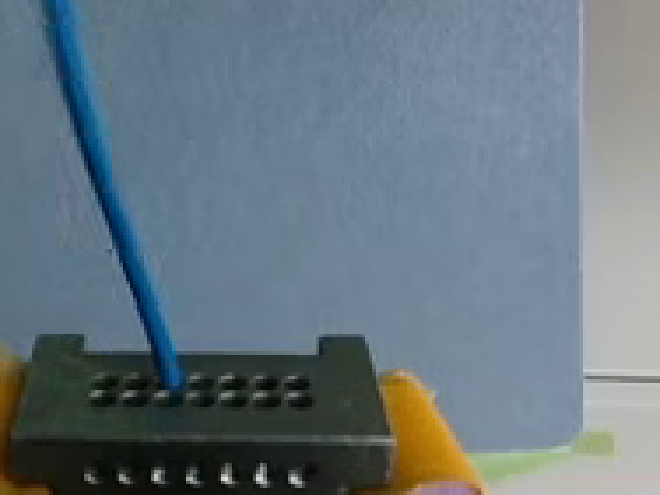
Quick one: depth of point (314, 219)?
a: 62.3 cm
b: 168.4 cm
c: 37.9 cm
d: 102.4 cm
-> a
Could you estimate how far point (110, 324) is from the camera?
a: 109.7 cm
b: 73.8 cm
c: 163.1 cm
-> b
For point (254, 124) and point (103, 454), how much farther from the camera is the first?
a: 47.2 cm
b: 82.3 cm
c: 15.5 cm
d: 27.1 cm
-> a
Which of point (342, 47) and point (444, 373) is the camera farther from?
a: point (444, 373)
b: point (342, 47)
-> a
How far does the camera sit from point (33, 124)?
a: 29.5 cm
b: 41.3 cm
c: 58.0 cm
-> c
Find the distance between point (254, 124) and point (342, 47).
a: 16.8 cm
b: 7.1 cm
c: 10.9 cm
d: 4.6 cm
-> b
